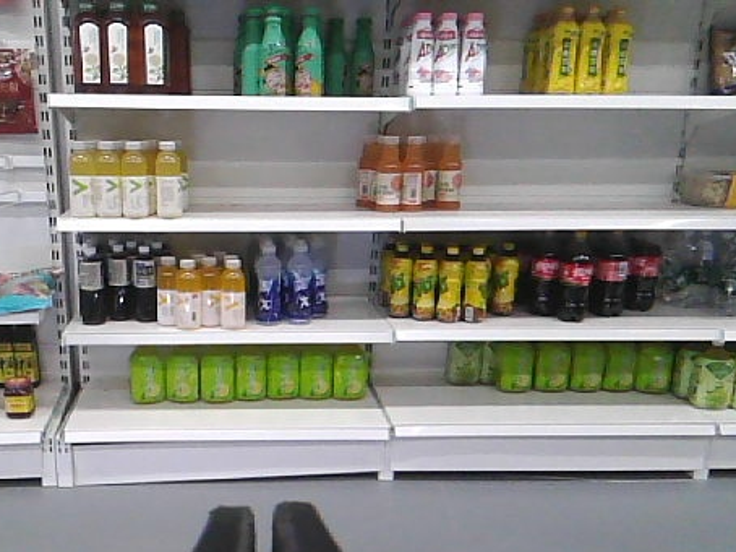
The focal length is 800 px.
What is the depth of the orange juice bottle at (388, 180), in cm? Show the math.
Real span ≈ 18.9 cm
Opposite edges: (388, 137), (388, 210)
Span in pixels = 210 − 137 = 73 px
Depth = focal length × real span ÷ span in pixels = 800 × 18.9 ÷ 73 = 207.1 cm
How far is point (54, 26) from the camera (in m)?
2.156
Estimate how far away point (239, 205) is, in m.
2.265
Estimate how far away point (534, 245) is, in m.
2.288
